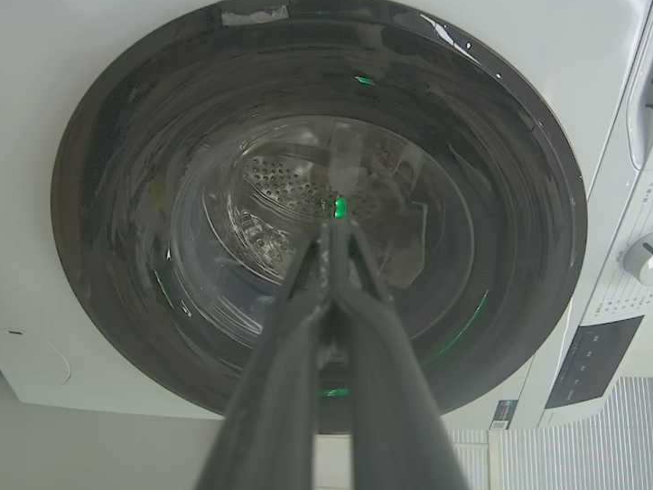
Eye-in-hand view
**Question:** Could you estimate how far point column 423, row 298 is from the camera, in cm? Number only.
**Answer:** 50.7

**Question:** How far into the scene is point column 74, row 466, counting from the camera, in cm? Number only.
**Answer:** 86.6

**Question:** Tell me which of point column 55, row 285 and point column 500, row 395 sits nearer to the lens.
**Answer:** point column 55, row 285

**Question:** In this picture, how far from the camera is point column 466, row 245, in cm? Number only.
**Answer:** 44.7

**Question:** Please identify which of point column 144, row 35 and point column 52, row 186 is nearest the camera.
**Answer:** point column 144, row 35

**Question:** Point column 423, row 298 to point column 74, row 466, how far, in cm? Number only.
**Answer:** 76.8

